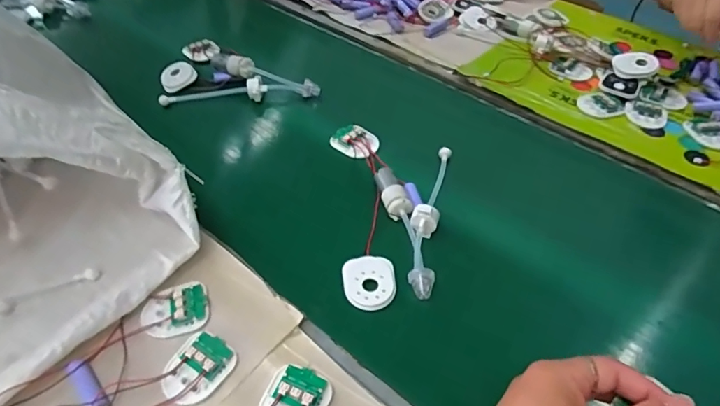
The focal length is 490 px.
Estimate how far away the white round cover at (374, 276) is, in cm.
46.0
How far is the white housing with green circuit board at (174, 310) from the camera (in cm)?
42.7
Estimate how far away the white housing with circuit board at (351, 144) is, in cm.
60.2
